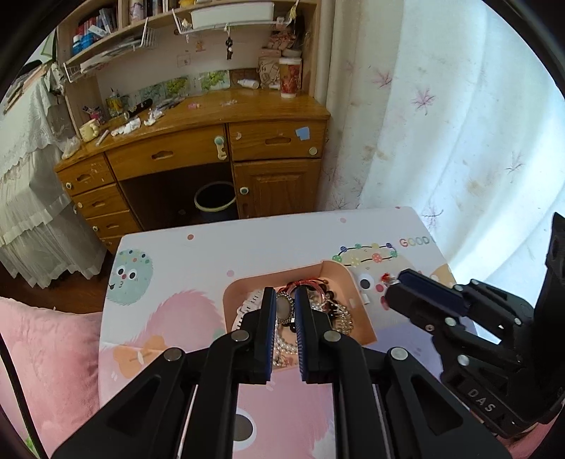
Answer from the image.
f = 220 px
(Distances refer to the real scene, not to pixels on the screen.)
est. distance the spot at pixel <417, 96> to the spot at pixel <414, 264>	0.332 metres
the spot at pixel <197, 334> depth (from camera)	0.275 metres
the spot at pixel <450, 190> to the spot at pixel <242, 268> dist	0.414 metres
